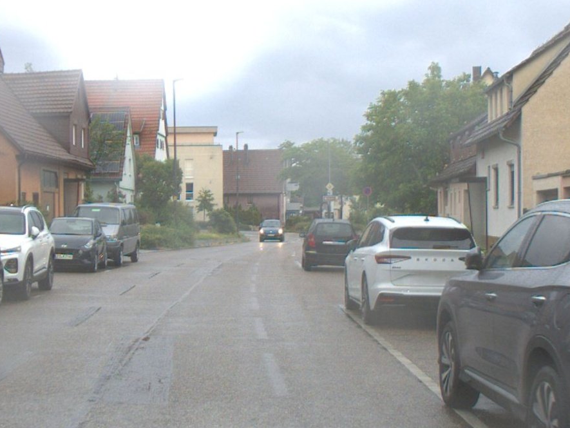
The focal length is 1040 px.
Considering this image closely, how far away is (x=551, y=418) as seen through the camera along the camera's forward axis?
6503mm

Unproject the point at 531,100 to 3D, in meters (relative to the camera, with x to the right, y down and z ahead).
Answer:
(7.30, -3.23, 31.85)

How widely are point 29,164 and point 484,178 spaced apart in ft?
62.4

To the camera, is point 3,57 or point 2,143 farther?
point 2,143

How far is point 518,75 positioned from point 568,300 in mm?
29151

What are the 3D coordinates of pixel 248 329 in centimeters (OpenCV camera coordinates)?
(-52, 158, 1502)

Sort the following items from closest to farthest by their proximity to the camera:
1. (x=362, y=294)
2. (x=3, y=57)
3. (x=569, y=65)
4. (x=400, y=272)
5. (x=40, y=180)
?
(x=400, y=272), (x=362, y=294), (x=569, y=65), (x=3, y=57), (x=40, y=180)

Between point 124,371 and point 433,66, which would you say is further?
point 433,66

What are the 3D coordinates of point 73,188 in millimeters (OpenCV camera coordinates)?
(-10526, -1217, 51180)

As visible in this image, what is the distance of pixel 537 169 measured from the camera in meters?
31.9

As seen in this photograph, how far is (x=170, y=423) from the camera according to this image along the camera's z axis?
7.94 metres

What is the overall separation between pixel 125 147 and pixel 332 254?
133ft

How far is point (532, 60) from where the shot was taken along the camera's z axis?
111 feet

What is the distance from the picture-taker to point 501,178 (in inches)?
1413

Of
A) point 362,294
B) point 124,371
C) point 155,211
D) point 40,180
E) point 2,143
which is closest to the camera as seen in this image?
point 124,371

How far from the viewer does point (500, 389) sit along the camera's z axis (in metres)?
7.50

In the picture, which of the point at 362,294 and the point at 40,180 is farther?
the point at 40,180

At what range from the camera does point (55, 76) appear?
179 ft

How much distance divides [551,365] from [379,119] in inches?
2098

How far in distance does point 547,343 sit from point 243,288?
1788 centimetres

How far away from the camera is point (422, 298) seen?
1529cm

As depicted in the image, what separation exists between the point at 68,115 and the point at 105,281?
2888 cm

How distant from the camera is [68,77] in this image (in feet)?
179
